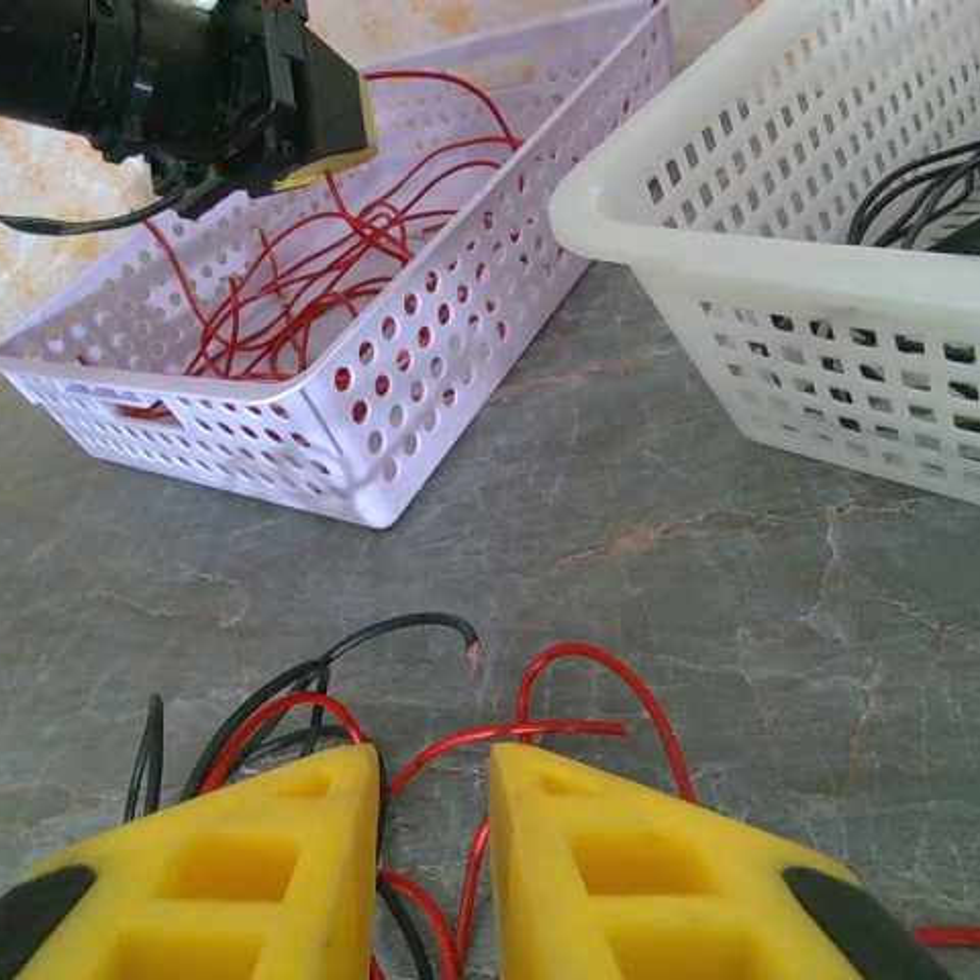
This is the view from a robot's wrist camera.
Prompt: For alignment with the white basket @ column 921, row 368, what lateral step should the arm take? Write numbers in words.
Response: right one hundred twelve millimetres

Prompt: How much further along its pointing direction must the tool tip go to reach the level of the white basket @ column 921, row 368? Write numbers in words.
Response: one hundred seven millimetres

